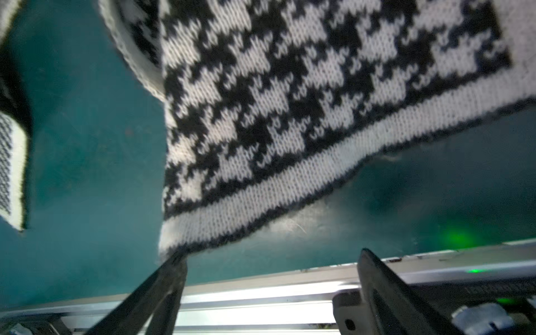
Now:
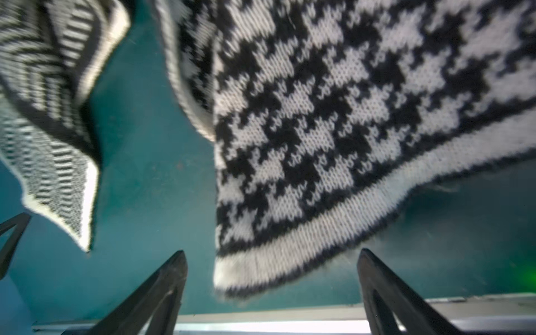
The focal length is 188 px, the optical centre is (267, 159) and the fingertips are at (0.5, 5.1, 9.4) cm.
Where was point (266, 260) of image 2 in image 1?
[210, 219]
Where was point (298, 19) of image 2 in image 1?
out of view
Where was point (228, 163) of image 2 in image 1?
[178, 121]
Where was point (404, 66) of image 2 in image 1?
[362, 31]
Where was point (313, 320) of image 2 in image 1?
[269, 286]
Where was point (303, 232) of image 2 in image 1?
[251, 194]
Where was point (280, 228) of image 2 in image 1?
[229, 188]
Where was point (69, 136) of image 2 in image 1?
out of view
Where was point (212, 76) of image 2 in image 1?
[159, 20]
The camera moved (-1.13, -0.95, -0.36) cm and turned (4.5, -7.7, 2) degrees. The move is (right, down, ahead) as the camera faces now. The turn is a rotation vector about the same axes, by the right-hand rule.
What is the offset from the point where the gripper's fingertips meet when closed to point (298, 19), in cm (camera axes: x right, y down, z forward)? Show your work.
In image 1: out of view, so can't triangulate
Estimated depth ≈ 9.8 cm
Right of the camera ≈ 1.6 cm
Down from the camera ≈ -6.8 cm
From the fingertips = (right, down, depth) − fingertips = (1.6, -6.8, 9.8) − (0.5, 5.1, 9.4) = (1.1, -11.9, 0.4) cm
Between the fingers? no
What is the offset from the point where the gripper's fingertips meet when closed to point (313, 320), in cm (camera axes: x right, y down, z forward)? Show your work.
In image 1: (269, 286)
Lens distortion: small
Without the rotation = (269, 286) rotated by (-4.5, 7.7, -2) degrees = (300, 310)
Disparity in x = 300 − 313 = -13 px
Pixels from centre = 300 − 267 = 33 px
Depth = (focal length × move right − pixels from centre × move ahead) / disparity = (188 × (-1.13) − 33 × (-0.36)) / (-13) = (-212.44 − (-11.88)) / (-13) = -200.56 / (-13) = 15.4 cm
Right of the camera ≈ 3.8 cm
Down from the camera ≈ 12.3 cm
From the fingertips = (right, down, depth) − fingertips = (3.8, 12.3, 15.4) − (0.5, 5.1, 9.4) = (3.3, 7.2, 6.0) cm
Between the fingers? no
